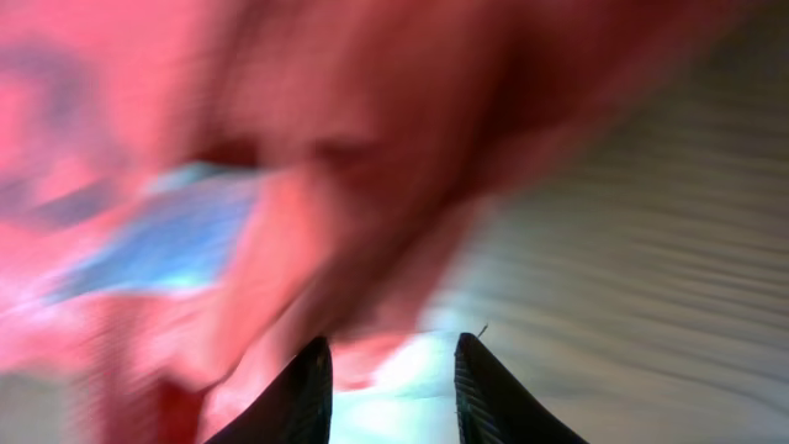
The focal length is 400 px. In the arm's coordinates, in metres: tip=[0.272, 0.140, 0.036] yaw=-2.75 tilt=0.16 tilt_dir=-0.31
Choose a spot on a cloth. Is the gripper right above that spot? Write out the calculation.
Cloth: pixel (403, 106)
Going straight down, the gripper lands at: (408, 276)
Error right in the picture ≈ -0.002 m
Error up in the picture ≈ 0.057 m
Picture right, in the arm's axes = (cos(yaw), sin(yaw)) = (cos(-2.75), sin(-2.75)) = (-0.924, -0.382)
Picture up, in the arm's axes = (-sin(yaw), cos(yaw)) = (0.382, -0.924)
Move = error right × picture right + error up × picture up = -0.002 × (-0.924, -0.382) + 0.057 × (0.382, -0.924) = (0.024, -0.052) m
New position = tip + move = (0.272, 0.140) + (0.024, -0.052) = (0.296, 0.088) m
Distance to move = √(0.024² + (-0.052)²) = 0.057 m
Lined up (within 0.02 m)? 0.057 ≥ 0.02, so no
